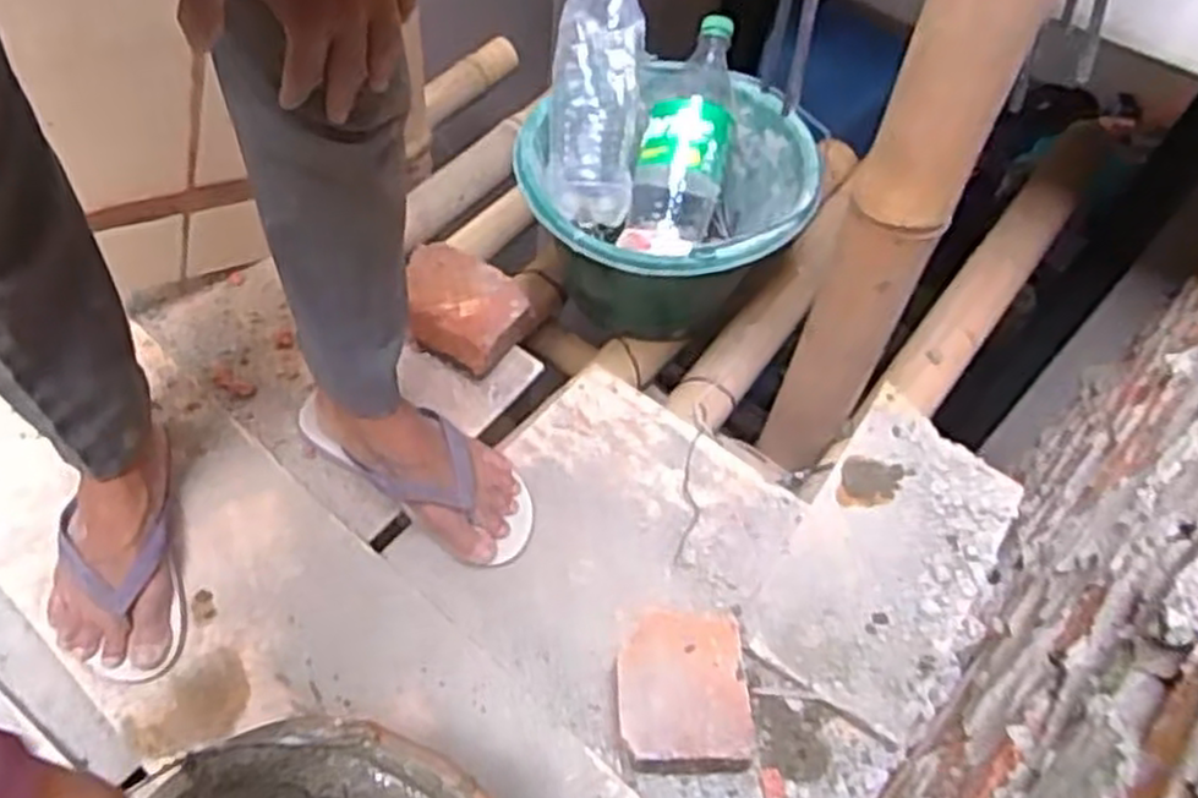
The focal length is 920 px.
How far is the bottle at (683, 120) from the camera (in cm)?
89.4
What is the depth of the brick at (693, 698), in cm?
72.4
